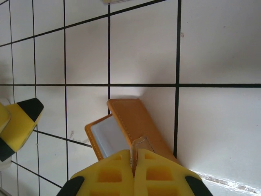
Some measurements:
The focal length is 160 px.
Report the depth value at point (x=140, y=15). Measure in mm. Tell me briefly. -> Close to 203 millimeters.
What depth does the camera see the card holder located at (x=130, y=116) at, in mm? Answer in a sentence. -> The depth is 159 millimeters.
How far off is point (x=142, y=84) from whoever took this picture, in mm? Tell me briefly. -> Somewhere near 208 millimeters.
Compute the depth of point (x=256, y=116) in camera coordinates. Measure in mm. Answer in a sentence. -> The depth is 148 millimeters.
What is the distance between the camera and point (x=255, y=51), in mm? Answer in a sentence. -> Point (x=255, y=51) sits about 145 millimeters away.
Looking at this photo, is point (x=53, y=154) farther from the camera than point (x=205, y=28)? Reply YES or NO. -> YES
